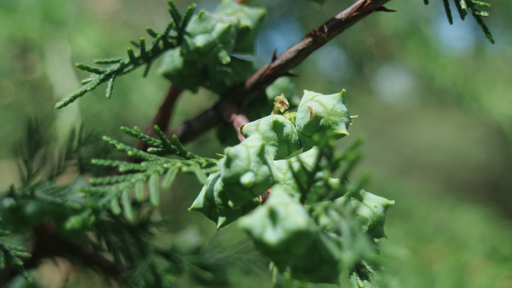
Query: The conifer sprig located at (144,172) to the green seed cone located at (280,228), how far in inches? Format: JSON
Result: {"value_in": 1.6}
Query: Width across the cluster of green cones located at (292,191), please. [inches] Format: JSON
Result: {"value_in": 1.7}
Query: Range to the green seed cone located at (280,228) in inches? Format: JSON
Result: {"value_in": 3.2}
Query: What depth would a depth sensor at the camera report for the cluster of green cones located at (292,191) in inches? Format: JSON
Result: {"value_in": 4.0}
Query: Quick check: the conifer sprig located at (144,172) wider than 0.38 in? Format: JSON
Result: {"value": true}
